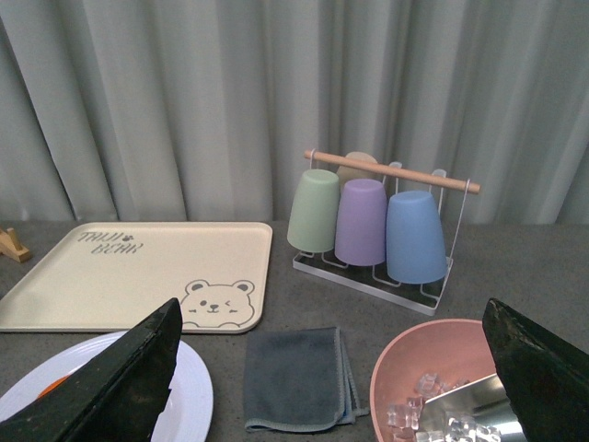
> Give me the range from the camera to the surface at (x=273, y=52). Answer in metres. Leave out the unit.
0.610
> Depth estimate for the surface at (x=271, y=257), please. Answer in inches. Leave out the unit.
25.2
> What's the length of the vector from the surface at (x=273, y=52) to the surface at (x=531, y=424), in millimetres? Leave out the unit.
630
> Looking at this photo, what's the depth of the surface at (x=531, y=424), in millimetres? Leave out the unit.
83
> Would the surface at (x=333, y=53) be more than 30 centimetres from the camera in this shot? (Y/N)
Y
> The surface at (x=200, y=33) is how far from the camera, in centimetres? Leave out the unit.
55.9
